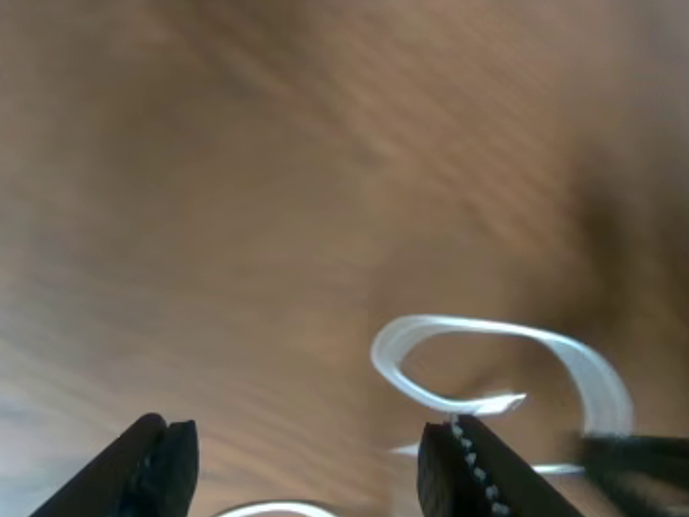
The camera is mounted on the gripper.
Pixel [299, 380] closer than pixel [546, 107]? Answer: yes
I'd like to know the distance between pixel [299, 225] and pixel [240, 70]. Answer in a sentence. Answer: That's roughly 85mm.
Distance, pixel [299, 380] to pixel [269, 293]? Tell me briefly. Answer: roughly 49mm
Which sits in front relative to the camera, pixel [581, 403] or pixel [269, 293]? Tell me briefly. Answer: pixel [269, 293]
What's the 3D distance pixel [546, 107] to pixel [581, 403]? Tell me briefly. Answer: Somewhere around 199mm.
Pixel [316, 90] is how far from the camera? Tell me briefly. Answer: About 335mm.
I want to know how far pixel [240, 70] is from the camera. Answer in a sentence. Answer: The camera is 314mm from pixel [240, 70].
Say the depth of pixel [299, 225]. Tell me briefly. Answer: Close to 332mm.
